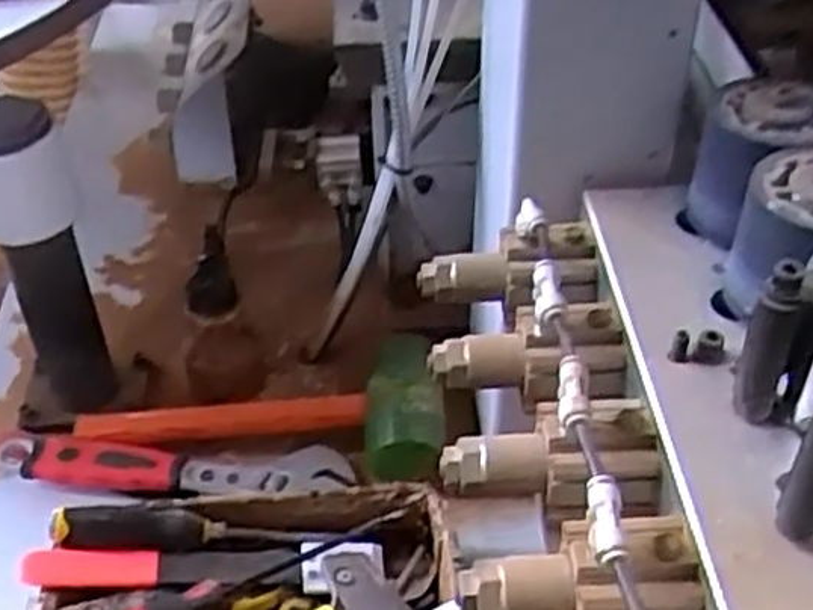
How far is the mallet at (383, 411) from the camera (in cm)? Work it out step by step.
Endpoints: (74, 418), (444, 416)
Real span ≈ 31.5 cm
Span in pixels = √((444 - 74)² + (418 - 416)²) = 370 px
Focal length ≈ 1020 px
Distance = focal length × real span / span in pixels = 1020 × 31.5 / 370 = 86.8 cm
